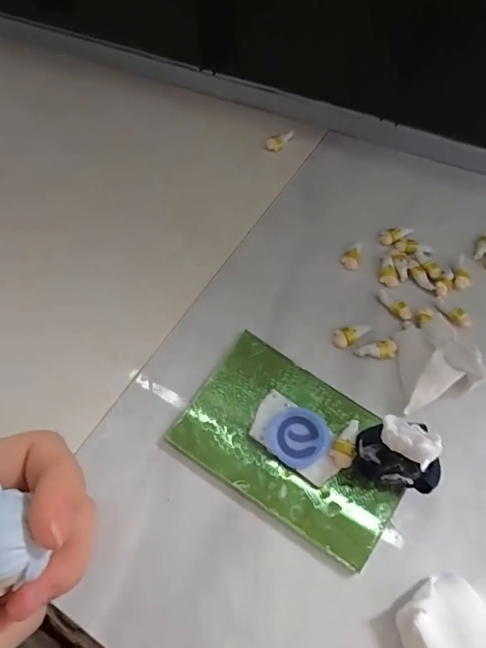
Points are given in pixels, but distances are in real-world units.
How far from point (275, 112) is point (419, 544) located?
281mm

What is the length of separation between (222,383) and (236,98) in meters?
0.22

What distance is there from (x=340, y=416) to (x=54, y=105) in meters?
0.37

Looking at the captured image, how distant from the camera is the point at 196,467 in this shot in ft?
0.64

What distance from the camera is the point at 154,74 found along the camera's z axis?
31.3cm

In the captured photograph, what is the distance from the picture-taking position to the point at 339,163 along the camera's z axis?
11.44 inches

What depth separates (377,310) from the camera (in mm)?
235

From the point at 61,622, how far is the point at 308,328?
173mm

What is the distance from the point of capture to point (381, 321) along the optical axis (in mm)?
232

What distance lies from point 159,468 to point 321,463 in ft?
0.24

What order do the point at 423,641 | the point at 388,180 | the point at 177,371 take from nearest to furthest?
1. the point at 423,641
2. the point at 177,371
3. the point at 388,180

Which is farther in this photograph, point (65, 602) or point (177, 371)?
point (177, 371)

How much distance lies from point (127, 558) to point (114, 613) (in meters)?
0.02

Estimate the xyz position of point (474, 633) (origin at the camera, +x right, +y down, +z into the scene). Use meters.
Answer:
(0.088, 0.117, 0.159)

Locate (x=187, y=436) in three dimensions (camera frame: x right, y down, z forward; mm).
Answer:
(-26, 53, 200)

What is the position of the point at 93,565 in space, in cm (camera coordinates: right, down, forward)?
(-6.2, 10.1, 17.5)

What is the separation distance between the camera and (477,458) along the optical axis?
0.20 metres

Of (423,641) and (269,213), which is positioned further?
(269,213)

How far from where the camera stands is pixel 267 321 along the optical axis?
8.99 inches

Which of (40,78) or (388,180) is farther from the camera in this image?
(40,78)

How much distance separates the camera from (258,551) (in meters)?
0.18

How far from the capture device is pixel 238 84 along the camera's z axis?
0.971 feet

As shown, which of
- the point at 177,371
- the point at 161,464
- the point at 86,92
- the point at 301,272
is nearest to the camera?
the point at 161,464
